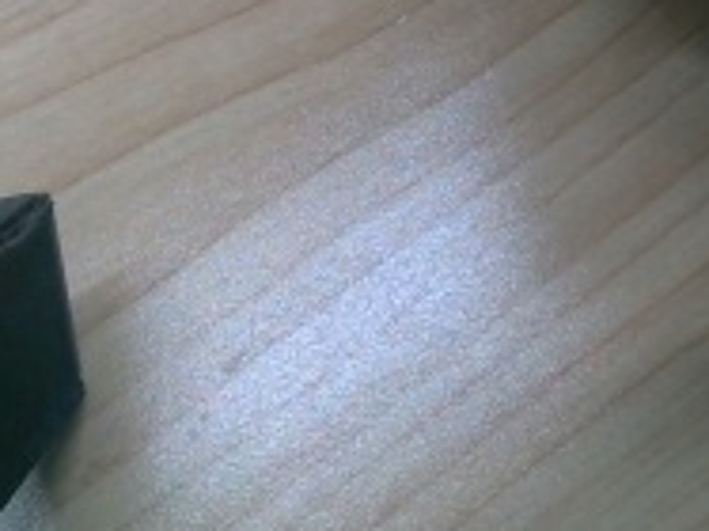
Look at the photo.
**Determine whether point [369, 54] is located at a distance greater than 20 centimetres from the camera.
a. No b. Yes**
a. No

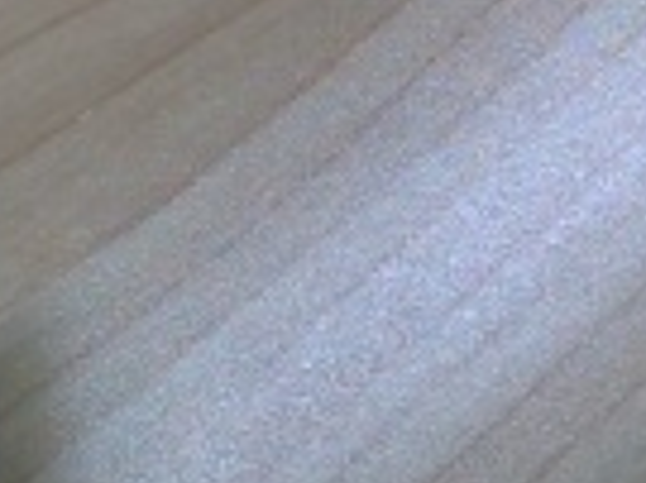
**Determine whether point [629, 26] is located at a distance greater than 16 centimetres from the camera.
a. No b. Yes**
a. No

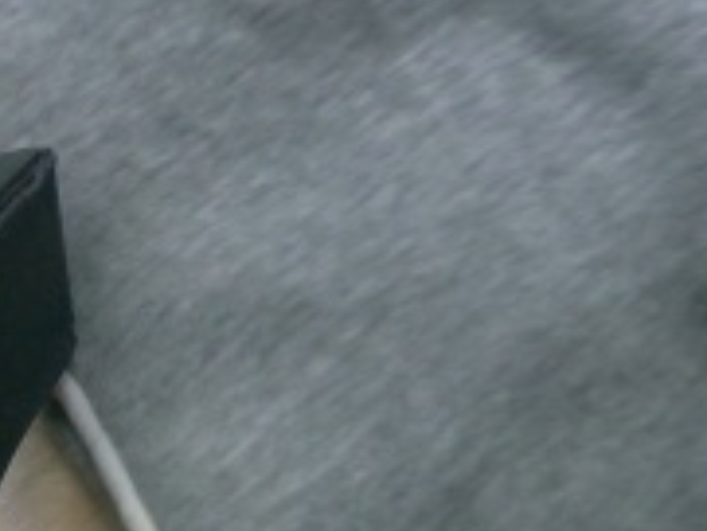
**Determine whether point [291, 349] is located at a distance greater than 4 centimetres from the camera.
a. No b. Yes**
b. Yes

